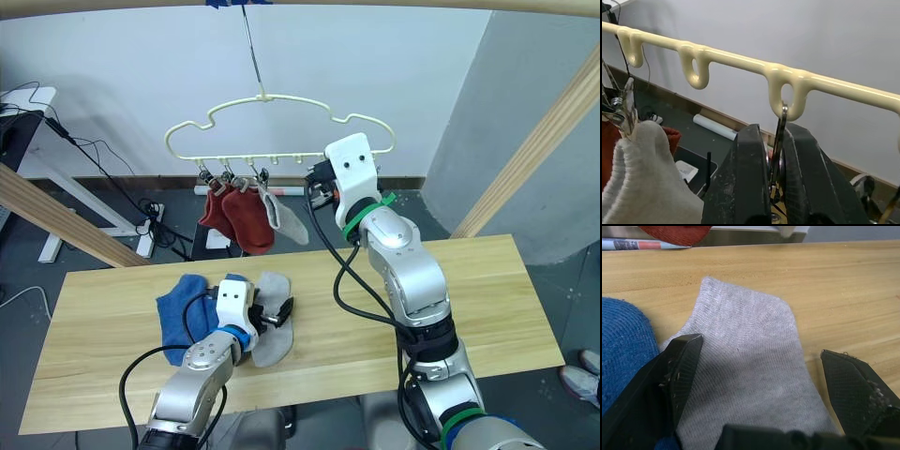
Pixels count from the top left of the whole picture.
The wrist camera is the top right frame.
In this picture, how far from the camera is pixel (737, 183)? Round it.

7 centimetres.

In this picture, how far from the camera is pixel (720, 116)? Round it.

127 centimetres.

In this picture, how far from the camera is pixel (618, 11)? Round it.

95 centimetres.

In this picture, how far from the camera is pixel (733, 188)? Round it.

7 centimetres.

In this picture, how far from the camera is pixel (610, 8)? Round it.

92 centimetres.

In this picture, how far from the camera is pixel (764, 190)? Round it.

7 centimetres.

